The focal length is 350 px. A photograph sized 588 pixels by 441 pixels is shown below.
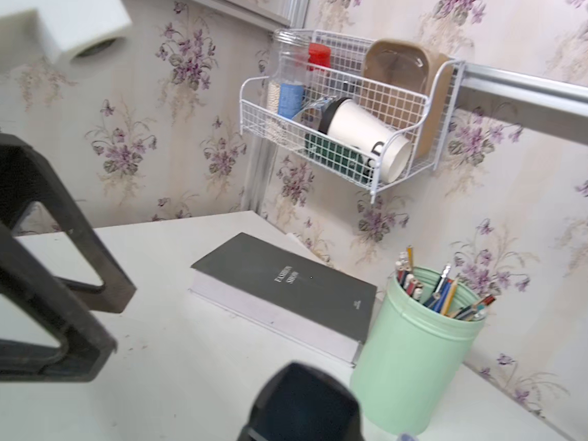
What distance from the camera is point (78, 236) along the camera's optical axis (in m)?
0.165

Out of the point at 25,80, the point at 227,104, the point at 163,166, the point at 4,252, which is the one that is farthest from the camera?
the point at 227,104

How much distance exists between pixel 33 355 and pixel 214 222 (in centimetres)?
66.3

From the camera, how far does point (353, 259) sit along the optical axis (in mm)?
729

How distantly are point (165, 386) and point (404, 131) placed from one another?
16.30 inches

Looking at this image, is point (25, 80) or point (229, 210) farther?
point (229, 210)

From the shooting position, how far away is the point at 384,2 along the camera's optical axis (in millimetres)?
647

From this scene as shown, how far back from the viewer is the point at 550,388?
502mm

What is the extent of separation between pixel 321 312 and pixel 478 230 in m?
0.295

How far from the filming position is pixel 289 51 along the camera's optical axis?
0.550 m

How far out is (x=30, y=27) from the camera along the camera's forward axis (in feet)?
0.380

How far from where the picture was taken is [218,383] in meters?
0.385

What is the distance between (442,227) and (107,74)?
619 millimetres

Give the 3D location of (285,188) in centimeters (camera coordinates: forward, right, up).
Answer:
(84.8, -1.9, 7.0)

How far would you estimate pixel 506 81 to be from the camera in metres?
0.490

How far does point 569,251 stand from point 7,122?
83.7cm

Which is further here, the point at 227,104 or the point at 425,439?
the point at 227,104

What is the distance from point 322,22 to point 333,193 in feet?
1.063

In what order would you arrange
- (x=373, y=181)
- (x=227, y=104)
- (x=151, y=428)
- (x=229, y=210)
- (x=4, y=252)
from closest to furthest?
(x=4, y=252)
(x=151, y=428)
(x=373, y=181)
(x=227, y=104)
(x=229, y=210)

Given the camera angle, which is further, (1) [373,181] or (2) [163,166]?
(2) [163,166]

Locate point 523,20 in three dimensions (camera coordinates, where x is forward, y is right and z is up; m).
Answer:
(0.514, 0.328, 0.265)

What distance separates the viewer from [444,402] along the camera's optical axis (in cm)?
45.5

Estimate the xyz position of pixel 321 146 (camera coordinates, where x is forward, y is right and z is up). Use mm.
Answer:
(522, 42, 101)
